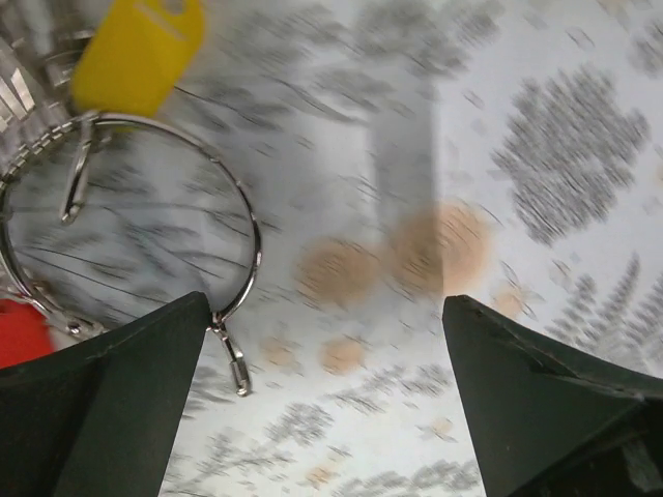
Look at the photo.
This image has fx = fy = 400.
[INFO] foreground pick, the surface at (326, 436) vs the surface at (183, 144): The surface at (183, 144).
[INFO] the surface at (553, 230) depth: 15.9 cm.
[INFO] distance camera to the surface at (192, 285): 14.7 cm.
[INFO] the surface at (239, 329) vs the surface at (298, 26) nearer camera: The surface at (298, 26).
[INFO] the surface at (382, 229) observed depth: 14.9 cm.
